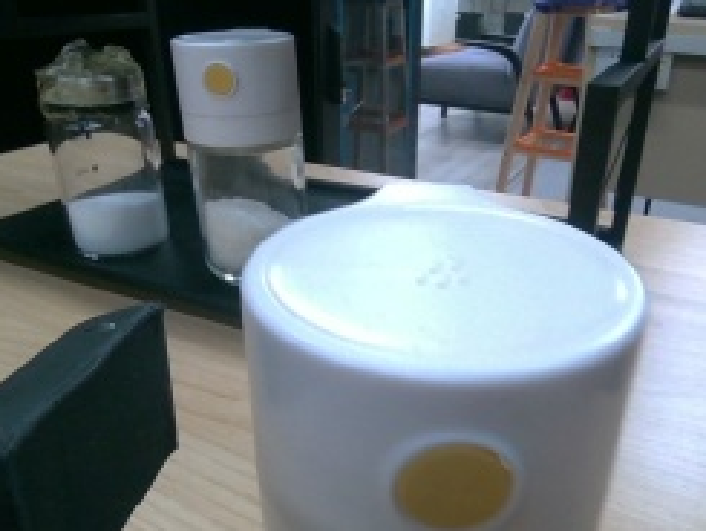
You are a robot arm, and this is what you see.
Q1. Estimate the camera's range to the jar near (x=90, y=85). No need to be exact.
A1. About 34 centimeters from the camera.

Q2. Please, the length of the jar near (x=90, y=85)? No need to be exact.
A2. Around 12 centimeters, longest side.

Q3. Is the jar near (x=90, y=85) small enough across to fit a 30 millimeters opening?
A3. no

